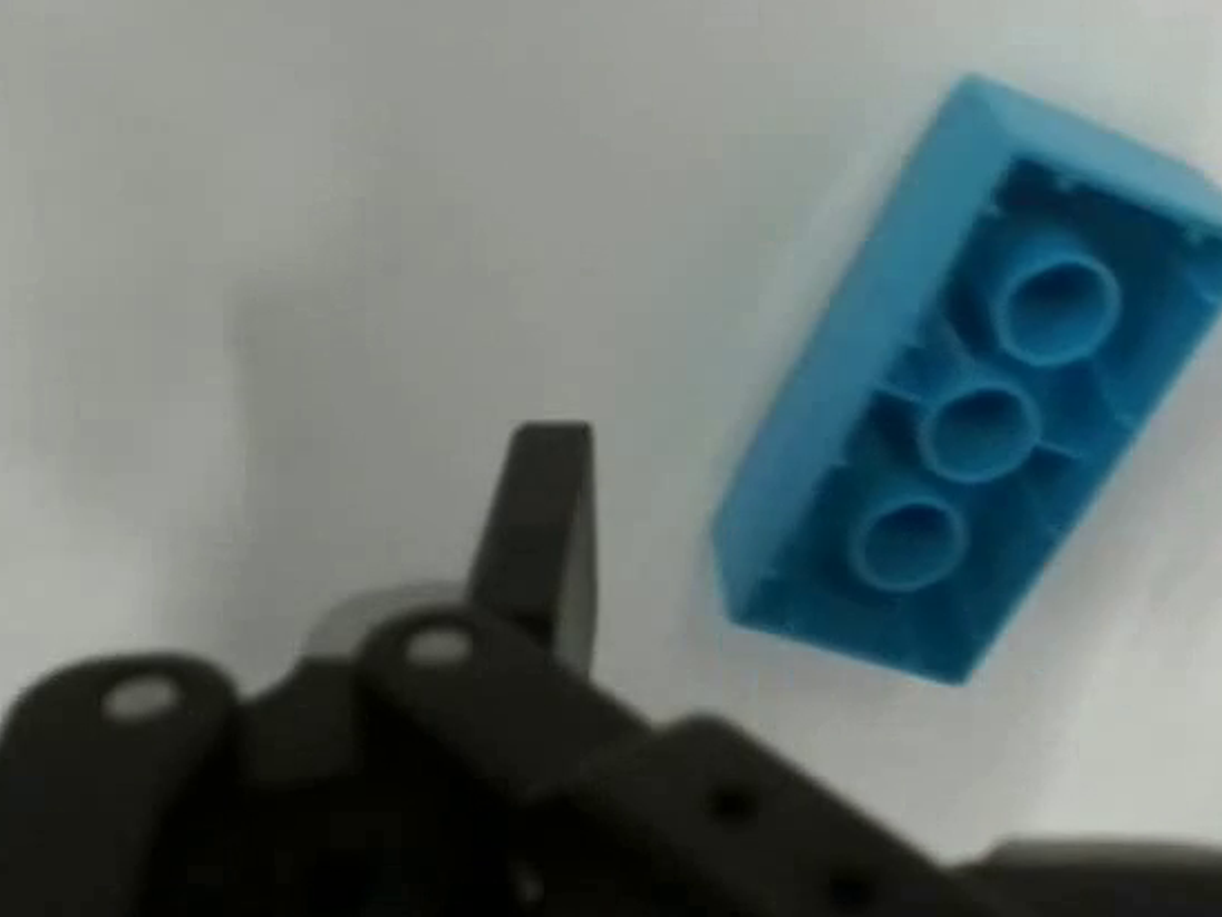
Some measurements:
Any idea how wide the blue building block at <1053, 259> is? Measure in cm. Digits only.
4.1

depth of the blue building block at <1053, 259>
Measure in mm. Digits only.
181

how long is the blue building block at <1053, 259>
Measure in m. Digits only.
0.075

